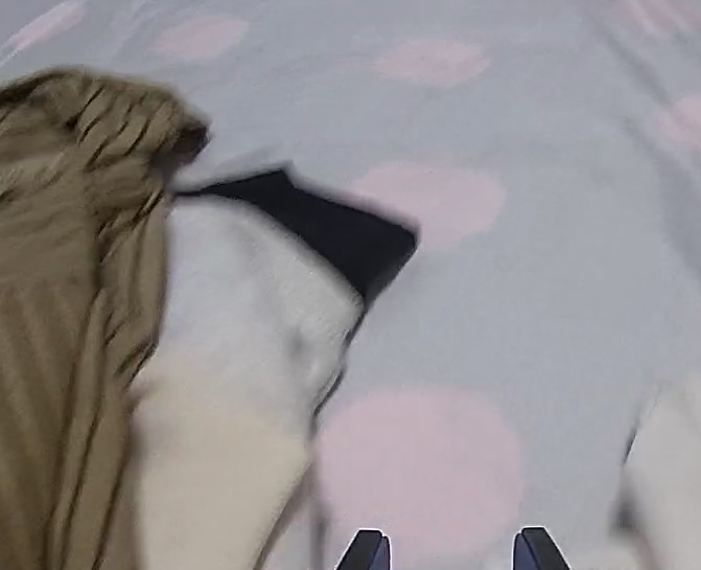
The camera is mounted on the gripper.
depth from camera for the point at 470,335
11.9 in
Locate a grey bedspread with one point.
557,31
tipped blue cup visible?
No
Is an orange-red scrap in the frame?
No
